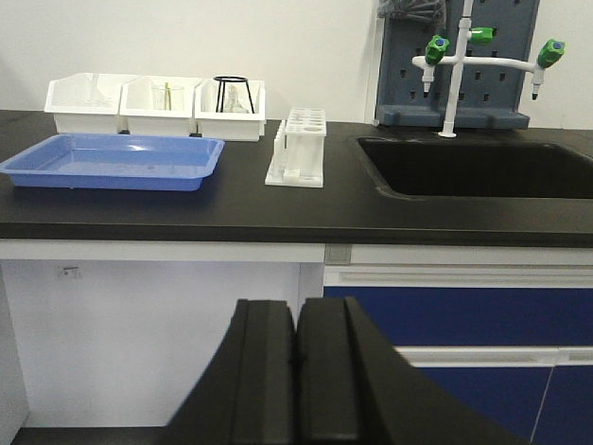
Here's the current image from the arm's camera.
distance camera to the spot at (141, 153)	92.4 cm.
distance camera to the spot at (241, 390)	8.3 cm.
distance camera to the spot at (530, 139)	119.7 cm.
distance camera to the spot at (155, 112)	102.5 cm.
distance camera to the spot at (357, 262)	68.2 cm.
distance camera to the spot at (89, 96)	119.5 cm.
